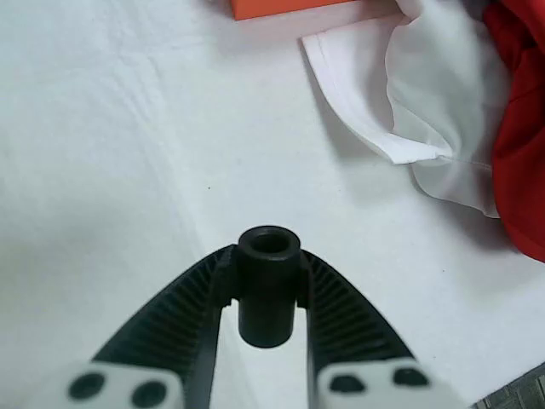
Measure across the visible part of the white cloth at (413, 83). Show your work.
Physical span ≈ 13.4 cm
Opposite edges: (393, 16), (448, 199)
Apparent span = √((448 - 393)² + (199 - 16)²) = 191 px
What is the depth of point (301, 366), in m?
0.24
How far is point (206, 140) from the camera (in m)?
0.24
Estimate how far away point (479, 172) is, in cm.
24.6
